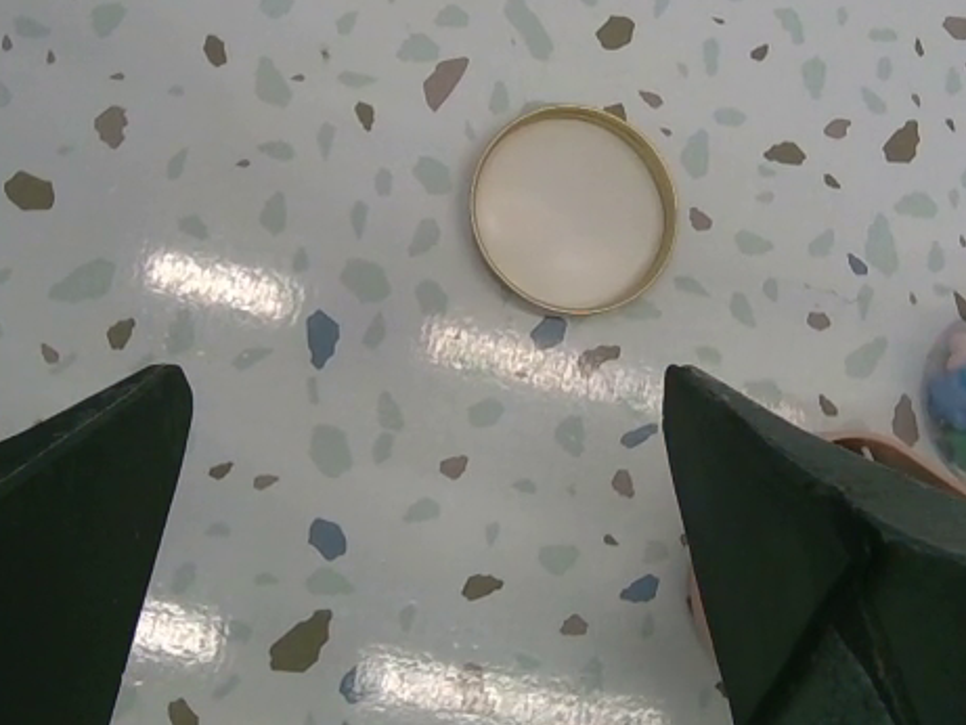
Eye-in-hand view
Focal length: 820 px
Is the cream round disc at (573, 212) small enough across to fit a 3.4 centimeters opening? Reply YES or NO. NO.
